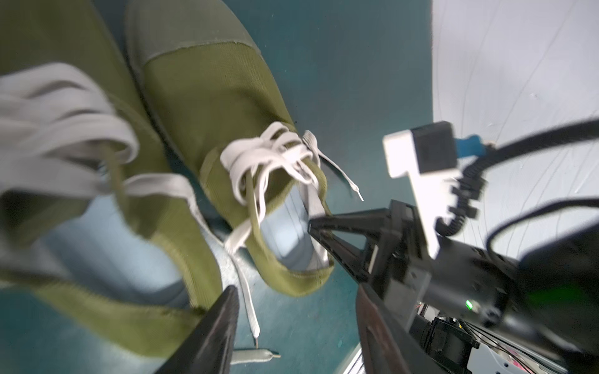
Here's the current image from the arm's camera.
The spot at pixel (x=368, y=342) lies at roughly 0.076 metres from the camera.
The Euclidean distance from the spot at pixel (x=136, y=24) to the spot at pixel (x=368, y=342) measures 0.214 metres.
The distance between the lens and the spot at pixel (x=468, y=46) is 0.450 metres.
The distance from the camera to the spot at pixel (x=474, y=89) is 0.467 metres.
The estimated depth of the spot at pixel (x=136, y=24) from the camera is 0.140 metres.
